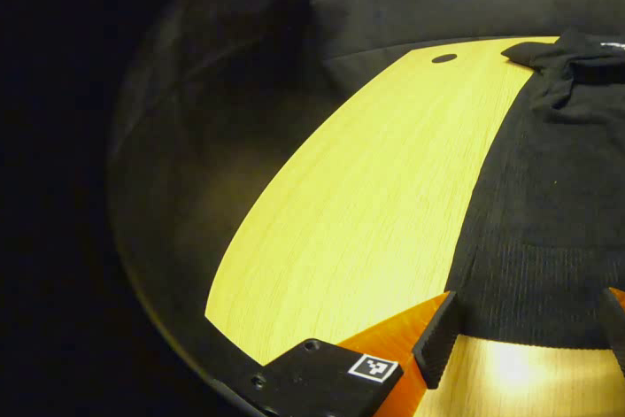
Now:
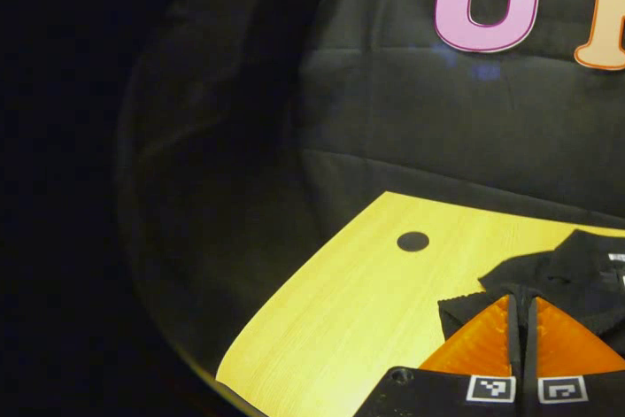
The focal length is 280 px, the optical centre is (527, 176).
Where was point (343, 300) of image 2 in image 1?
[403, 86]
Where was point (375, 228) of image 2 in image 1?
[409, 63]
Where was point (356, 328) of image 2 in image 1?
[416, 91]
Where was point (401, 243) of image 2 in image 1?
[435, 61]
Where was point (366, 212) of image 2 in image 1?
[404, 59]
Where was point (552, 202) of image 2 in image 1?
hidden
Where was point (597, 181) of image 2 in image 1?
[582, 20]
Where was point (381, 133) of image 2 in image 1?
[397, 23]
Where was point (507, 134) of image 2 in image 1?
out of view
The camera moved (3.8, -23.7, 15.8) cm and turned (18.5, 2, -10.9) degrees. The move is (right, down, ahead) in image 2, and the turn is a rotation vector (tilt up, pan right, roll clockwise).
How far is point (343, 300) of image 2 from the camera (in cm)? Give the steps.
Same point in image 1: (403, 86)
Lens distortion: too large to triangulate
Depth by eye ~ 25.7 cm
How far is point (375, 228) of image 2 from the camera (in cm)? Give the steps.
Same point in image 1: (409, 63)
Lens distortion: too large to triangulate
Depth by eye ~ 40.5 cm
